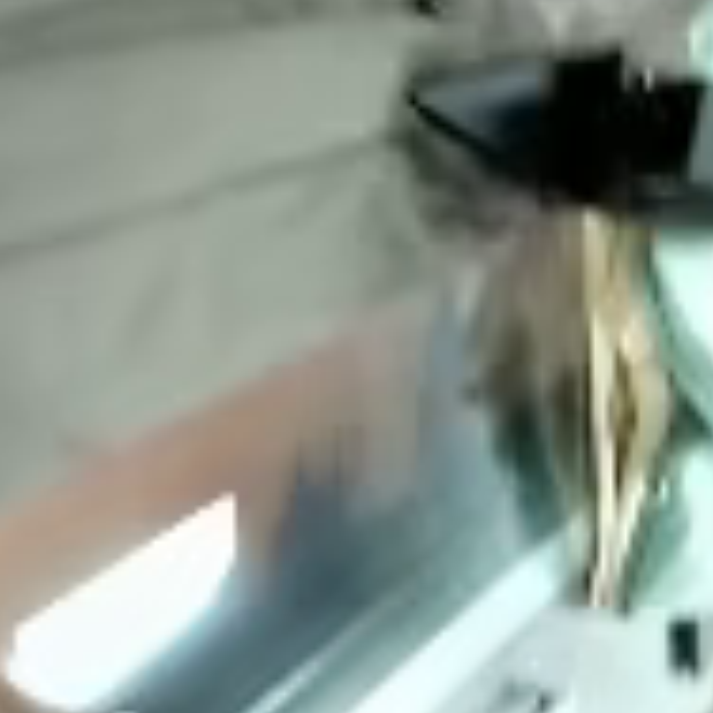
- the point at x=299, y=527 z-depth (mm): 712
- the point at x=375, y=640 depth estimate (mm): 796
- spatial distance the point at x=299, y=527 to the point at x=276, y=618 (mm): 37
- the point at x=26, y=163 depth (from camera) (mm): 509
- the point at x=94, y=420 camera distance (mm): 573
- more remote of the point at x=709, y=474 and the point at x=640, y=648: point at x=640, y=648
